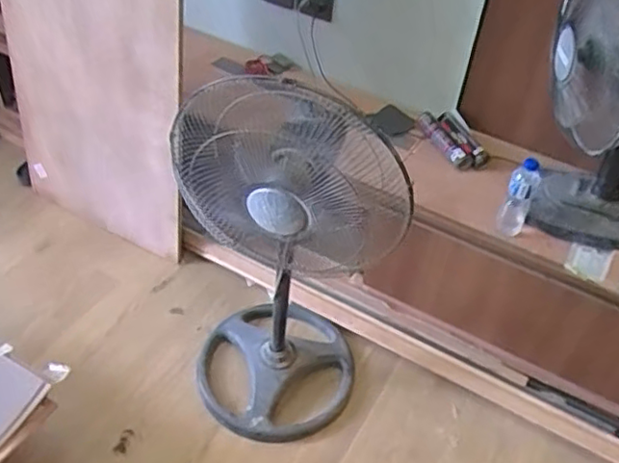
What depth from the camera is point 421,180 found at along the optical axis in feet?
5.458

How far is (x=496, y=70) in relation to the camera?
68.52 inches

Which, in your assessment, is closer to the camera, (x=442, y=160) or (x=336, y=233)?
(x=336, y=233)

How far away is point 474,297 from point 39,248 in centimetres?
129.9

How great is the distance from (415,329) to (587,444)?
1.607ft

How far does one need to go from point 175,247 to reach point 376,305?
2.096 feet

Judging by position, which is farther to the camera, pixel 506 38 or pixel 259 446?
pixel 506 38

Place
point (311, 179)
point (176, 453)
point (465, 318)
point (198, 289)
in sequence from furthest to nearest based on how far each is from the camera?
point (198, 289)
point (465, 318)
point (176, 453)
point (311, 179)

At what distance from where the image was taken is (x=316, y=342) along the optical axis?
5.513ft

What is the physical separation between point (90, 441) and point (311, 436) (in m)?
0.516

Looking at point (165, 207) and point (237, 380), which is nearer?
point (237, 380)

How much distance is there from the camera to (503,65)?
1.726 metres

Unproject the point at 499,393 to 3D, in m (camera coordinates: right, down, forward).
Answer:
(0.474, 0.405, 1.586)

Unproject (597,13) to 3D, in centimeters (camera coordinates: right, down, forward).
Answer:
(56.8, -42.9, 125.3)

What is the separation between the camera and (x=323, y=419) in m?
1.552

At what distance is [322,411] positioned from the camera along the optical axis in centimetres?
155.9

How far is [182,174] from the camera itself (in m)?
1.182

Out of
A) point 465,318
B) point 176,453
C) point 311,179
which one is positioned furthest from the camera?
point 465,318

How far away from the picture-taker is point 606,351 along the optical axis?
4.871 feet

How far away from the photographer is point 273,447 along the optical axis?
4.919 ft

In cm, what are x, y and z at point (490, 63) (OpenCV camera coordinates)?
(49.3, -45.9, 173.1)

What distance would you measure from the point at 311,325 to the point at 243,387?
267 millimetres

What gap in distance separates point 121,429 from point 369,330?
2.214 ft
